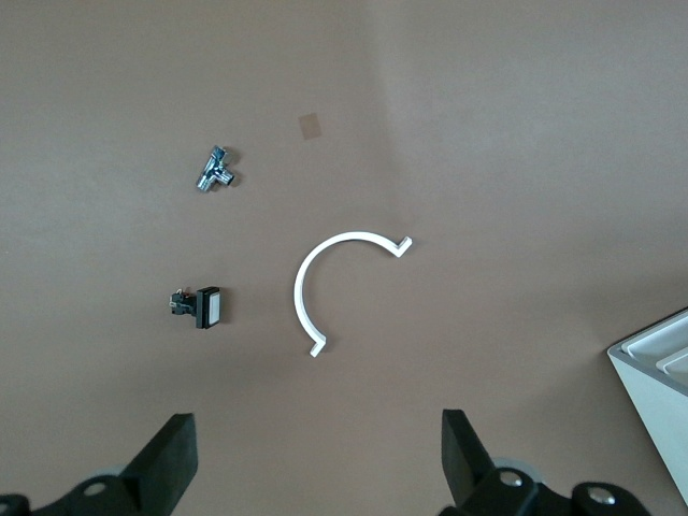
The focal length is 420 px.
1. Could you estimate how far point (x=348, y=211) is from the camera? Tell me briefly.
The depth is 53.8 centimeters.
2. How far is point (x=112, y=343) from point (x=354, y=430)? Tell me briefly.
That's roughly 35.4 centimeters.
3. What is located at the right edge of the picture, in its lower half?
It is part of a white container with a grey rim, cut off by the edge of the picture.
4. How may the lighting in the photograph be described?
Soft and fairly even, with faint shadows
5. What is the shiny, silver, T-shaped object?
A metal tee pipe fitting
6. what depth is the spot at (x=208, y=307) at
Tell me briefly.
I'd say 53.1 centimeters.
